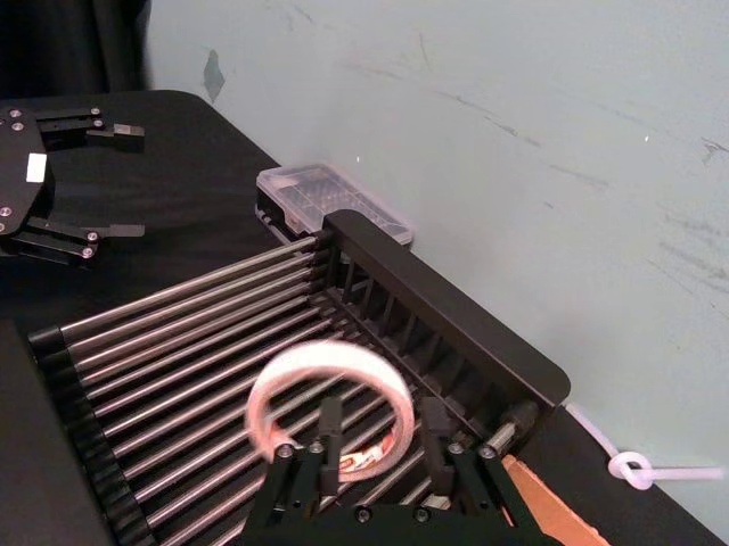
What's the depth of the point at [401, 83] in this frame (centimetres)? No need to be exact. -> 40 centimetres
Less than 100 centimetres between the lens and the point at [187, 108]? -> yes
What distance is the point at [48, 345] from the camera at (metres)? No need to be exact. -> 0.24 metres
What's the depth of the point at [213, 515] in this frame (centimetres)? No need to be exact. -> 25 centimetres
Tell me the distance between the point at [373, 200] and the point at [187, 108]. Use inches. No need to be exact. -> 16 inches
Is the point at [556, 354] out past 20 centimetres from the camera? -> yes
